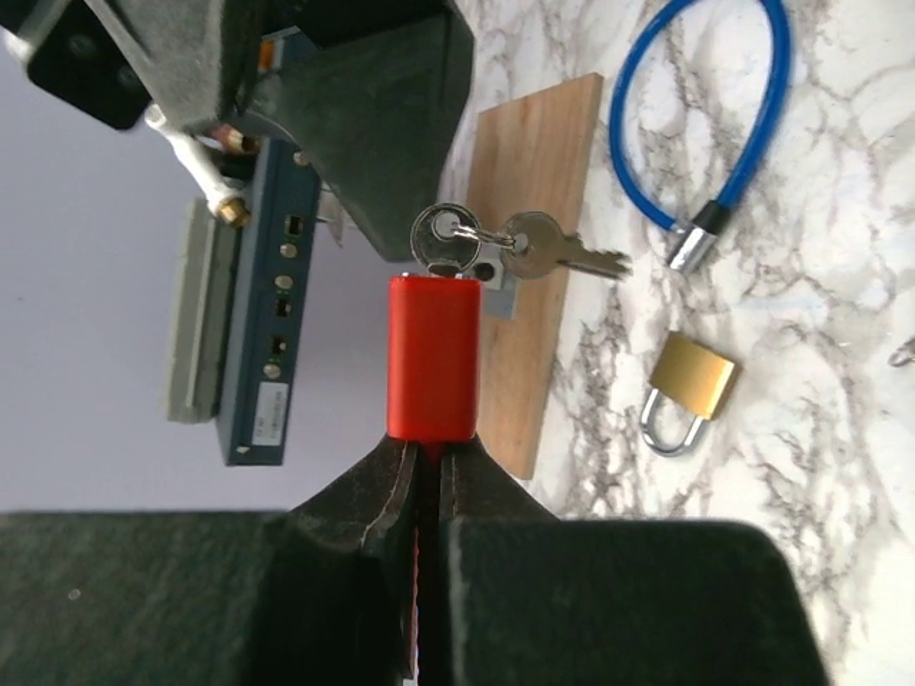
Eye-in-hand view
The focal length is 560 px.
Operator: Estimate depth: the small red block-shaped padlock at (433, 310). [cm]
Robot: ~10.1 cm
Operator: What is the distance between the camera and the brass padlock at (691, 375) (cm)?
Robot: ~45.1 cm
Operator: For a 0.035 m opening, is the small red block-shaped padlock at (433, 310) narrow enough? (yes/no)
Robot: Yes
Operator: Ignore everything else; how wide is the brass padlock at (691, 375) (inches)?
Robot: ~2.4 in
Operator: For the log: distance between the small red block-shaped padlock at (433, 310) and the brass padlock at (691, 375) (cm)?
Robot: ~40.0 cm
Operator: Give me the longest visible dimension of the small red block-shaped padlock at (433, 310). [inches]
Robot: ~1.2 in
